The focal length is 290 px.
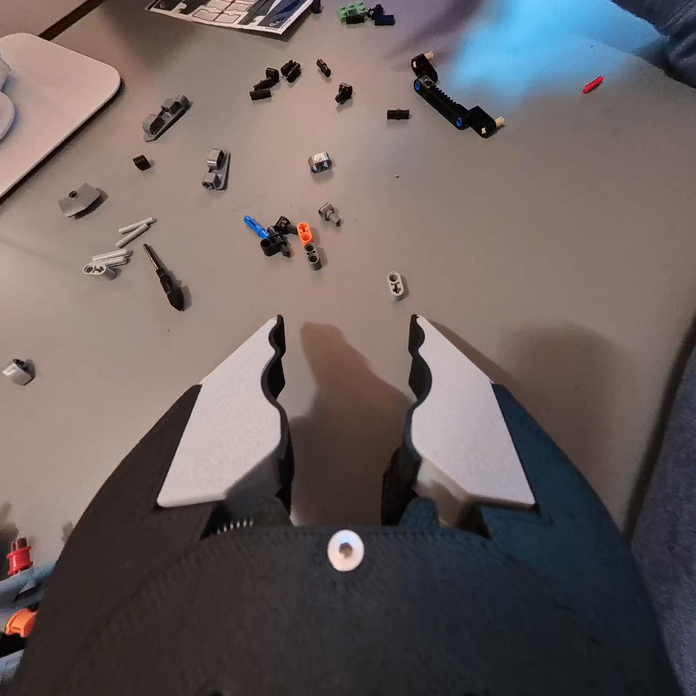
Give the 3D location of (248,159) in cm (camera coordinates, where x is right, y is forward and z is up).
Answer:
(-7.3, 21.4, 13.8)

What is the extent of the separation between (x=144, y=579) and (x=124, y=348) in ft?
0.538

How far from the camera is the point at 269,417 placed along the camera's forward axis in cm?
7.9

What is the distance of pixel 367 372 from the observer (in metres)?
0.159

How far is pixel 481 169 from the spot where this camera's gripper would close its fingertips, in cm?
14.3

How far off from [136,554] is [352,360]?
12.1 centimetres

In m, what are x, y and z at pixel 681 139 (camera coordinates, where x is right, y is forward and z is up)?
(0.216, 0.189, 0.135)

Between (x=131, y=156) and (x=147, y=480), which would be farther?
(x=131, y=156)

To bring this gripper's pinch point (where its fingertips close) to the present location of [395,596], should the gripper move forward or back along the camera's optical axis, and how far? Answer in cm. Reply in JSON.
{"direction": "back", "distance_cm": 10.8}

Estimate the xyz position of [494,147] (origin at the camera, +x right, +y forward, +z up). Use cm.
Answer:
(10.0, 20.0, 13.7)

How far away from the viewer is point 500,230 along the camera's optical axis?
0.180m

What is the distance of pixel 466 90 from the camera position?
0.714ft

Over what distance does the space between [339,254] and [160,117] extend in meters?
0.190

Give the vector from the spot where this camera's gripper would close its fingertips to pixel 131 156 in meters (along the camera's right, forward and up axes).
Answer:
(-0.165, 0.071, 0.131)

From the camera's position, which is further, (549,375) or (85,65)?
(85,65)

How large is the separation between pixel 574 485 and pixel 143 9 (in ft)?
1.602

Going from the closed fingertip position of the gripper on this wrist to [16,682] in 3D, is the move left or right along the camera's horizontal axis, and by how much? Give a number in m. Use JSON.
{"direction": "left", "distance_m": 0.046}

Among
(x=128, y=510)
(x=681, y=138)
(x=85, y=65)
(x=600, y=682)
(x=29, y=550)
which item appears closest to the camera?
(x=600, y=682)

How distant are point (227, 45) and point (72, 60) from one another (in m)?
0.140

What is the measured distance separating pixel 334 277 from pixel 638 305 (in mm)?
169

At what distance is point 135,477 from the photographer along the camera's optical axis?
0.065m

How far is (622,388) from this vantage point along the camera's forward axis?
14.6 centimetres

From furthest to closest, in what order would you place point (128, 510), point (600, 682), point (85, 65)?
point (85, 65) → point (128, 510) → point (600, 682)

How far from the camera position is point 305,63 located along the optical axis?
241 mm

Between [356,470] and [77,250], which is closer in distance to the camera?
[356,470]

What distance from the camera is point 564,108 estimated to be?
20.5 centimetres

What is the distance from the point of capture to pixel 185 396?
86 mm
